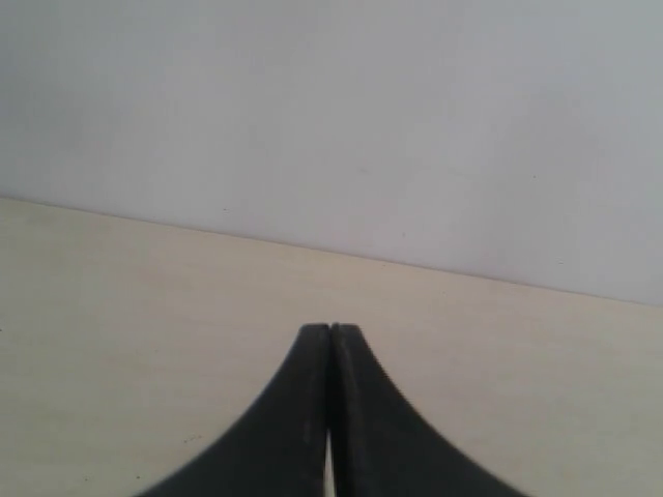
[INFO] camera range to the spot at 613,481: 412mm.
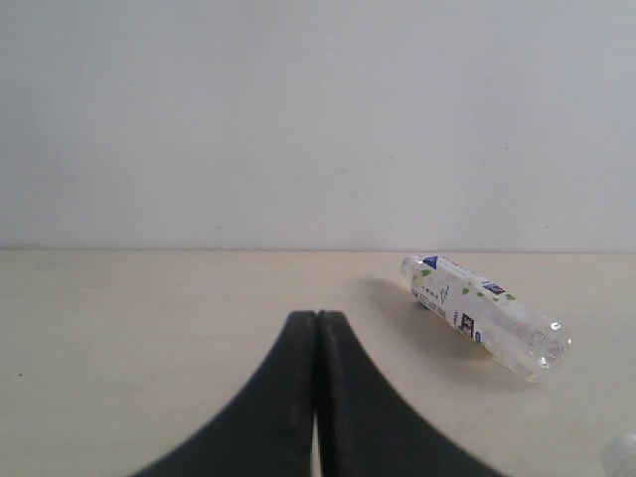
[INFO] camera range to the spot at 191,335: 498mm.
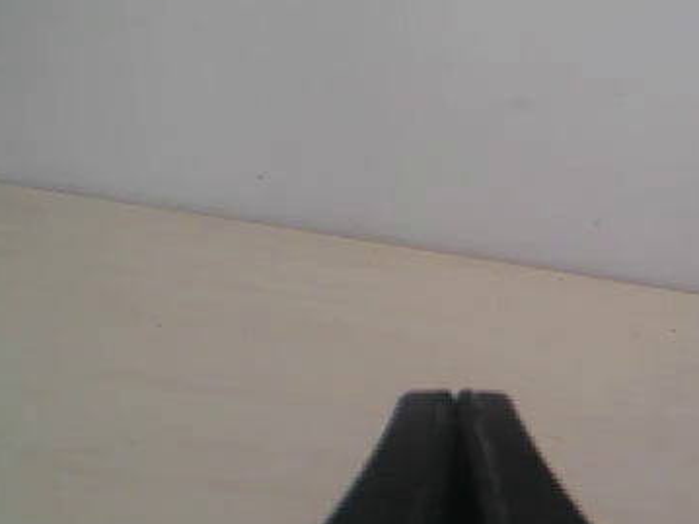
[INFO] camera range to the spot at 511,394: 541mm.
